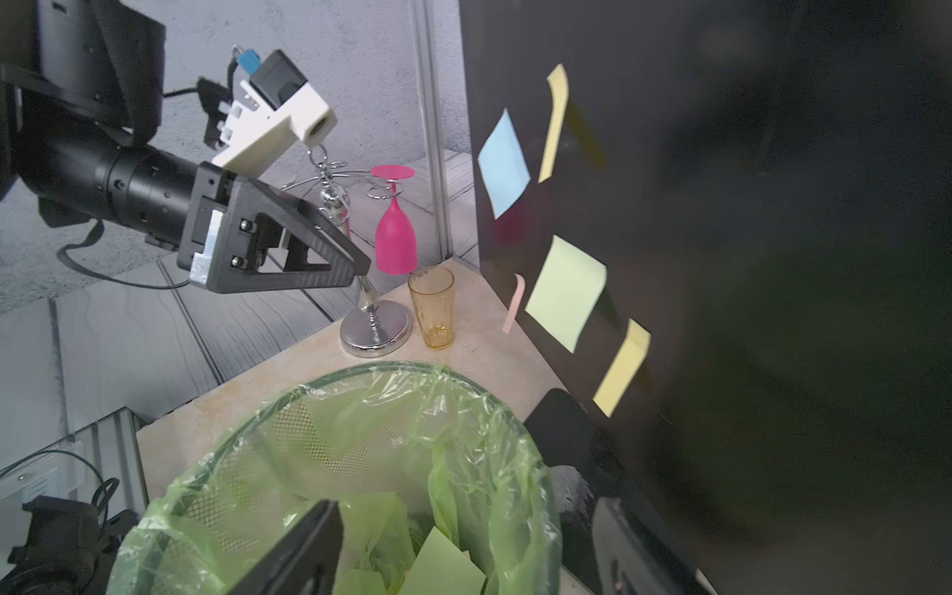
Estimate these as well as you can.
Straight-line range from the fingertips to the green note at <443, 566>: 310 millimeters.
